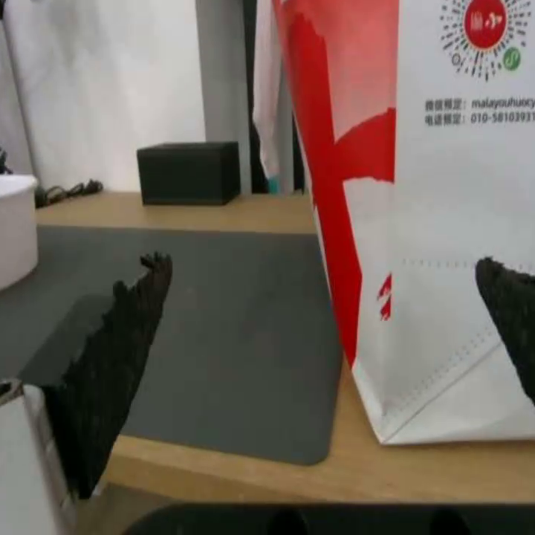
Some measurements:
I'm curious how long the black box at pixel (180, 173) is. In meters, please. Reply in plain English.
The real-world length of the black box at pixel (180, 173) comes to approximately 0.223 m.
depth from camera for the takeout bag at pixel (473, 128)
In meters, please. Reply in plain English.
The distance between the lens and the takeout bag at pixel (473, 128) is 0.212 m.
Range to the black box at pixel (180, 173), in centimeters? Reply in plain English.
The camera sees the black box at pixel (180, 173) at a depth of 79.4 cm.
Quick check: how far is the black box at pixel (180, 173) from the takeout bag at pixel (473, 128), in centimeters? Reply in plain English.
The actual distance between the black box at pixel (180, 173) and the takeout bag at pixel (473, 128) is close to 68.7 cm.
